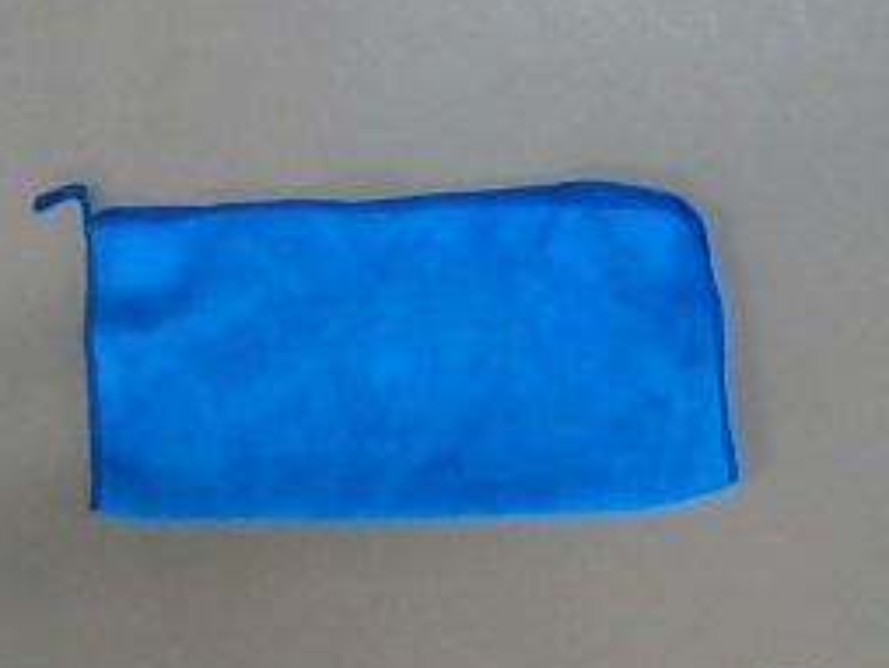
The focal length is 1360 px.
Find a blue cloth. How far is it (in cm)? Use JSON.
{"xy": [498, 347], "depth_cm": 61.7}
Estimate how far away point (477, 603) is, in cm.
63.3
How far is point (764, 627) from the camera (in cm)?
62.9
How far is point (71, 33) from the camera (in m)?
0.616
